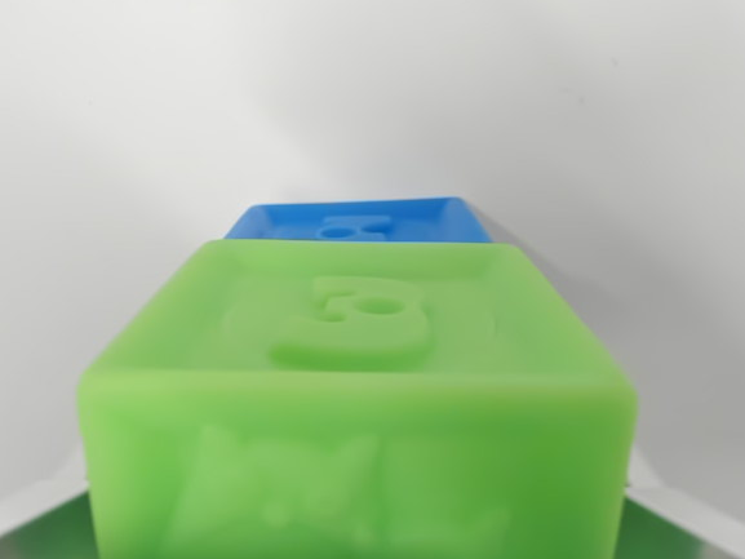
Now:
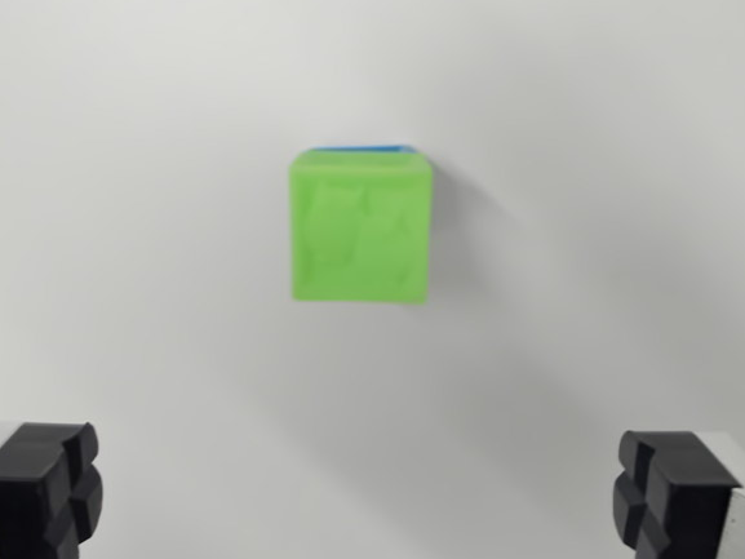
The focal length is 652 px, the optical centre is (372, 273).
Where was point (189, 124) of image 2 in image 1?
out of view
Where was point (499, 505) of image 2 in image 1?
out of view
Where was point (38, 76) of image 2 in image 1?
out of view
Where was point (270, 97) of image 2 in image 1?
[163, 100]
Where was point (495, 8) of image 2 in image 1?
out of view
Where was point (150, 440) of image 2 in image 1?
out of view
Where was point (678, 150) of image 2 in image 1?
out of view
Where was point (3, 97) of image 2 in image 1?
out of view
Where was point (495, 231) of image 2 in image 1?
[636, 372]
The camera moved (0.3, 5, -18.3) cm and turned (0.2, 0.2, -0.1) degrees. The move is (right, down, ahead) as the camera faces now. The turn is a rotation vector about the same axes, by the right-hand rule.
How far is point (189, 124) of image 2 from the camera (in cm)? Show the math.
Match in image 1: out of view, so can't triangulate
Depth: about 34.2 cm
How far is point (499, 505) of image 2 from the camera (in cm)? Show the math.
Match in image 1: out of view, so can't triangulate
Depth: about 40.7 cm
